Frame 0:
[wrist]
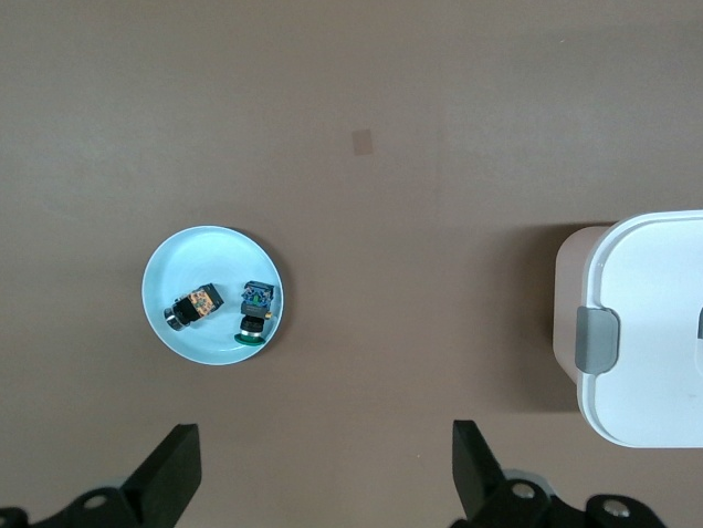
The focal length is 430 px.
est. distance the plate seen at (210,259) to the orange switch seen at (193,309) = 2.7 inches.
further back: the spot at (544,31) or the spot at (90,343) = The spot at (90,343).
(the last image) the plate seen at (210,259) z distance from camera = 22.2 inches.
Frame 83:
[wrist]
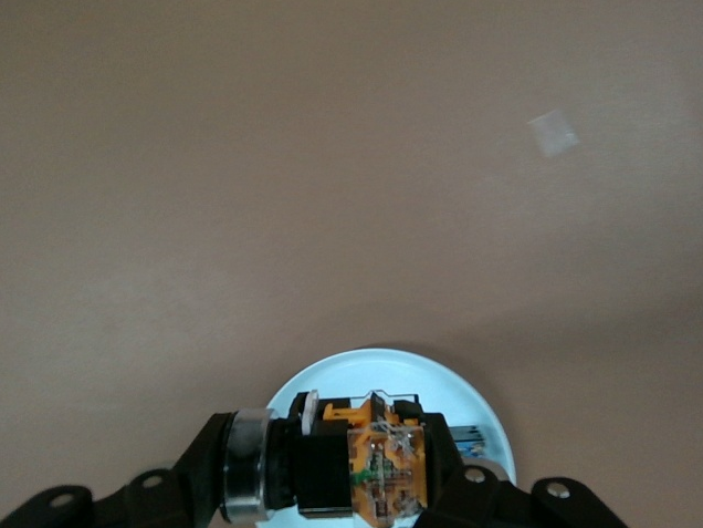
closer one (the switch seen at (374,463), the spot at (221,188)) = The switch seen at (374,463).
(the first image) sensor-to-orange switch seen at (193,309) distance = 21.6 inches.
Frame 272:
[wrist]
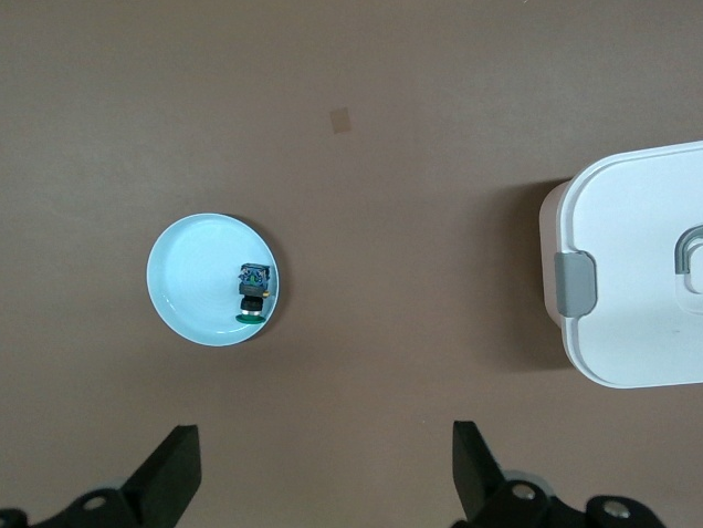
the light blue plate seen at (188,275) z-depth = 23.7 inches.
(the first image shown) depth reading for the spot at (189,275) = 22.4 inches.
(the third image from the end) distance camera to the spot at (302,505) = 24.3 inches.
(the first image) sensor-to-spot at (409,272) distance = 21.9 inches.
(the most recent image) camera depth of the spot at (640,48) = 20.2 inches.
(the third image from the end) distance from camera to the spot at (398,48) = 20.2 inches.
